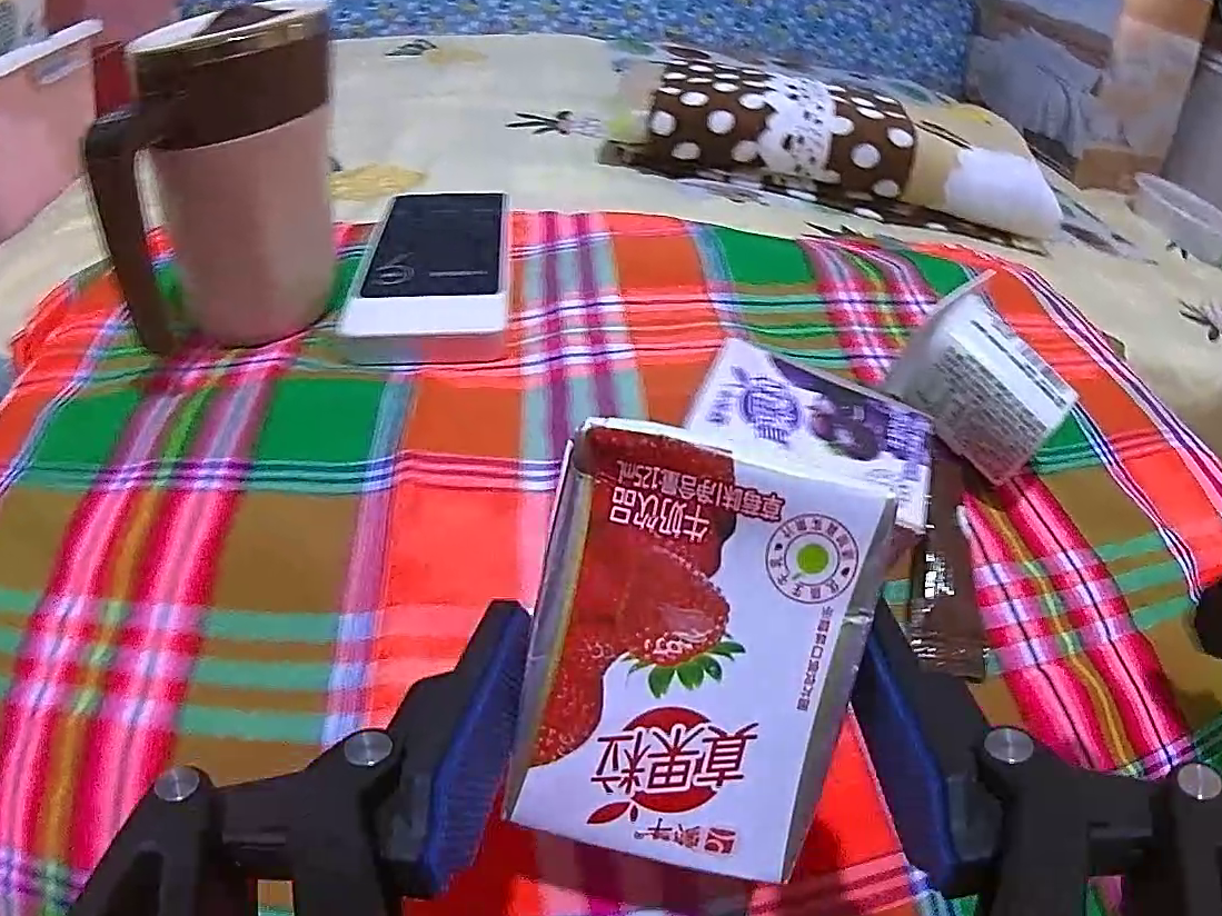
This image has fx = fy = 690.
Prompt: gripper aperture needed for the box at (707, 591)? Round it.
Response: I'd put it at 0.05 m.

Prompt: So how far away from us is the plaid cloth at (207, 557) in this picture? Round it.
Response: About 0.16 m from the camera.

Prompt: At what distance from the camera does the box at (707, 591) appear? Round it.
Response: I'd say 0.10 m.

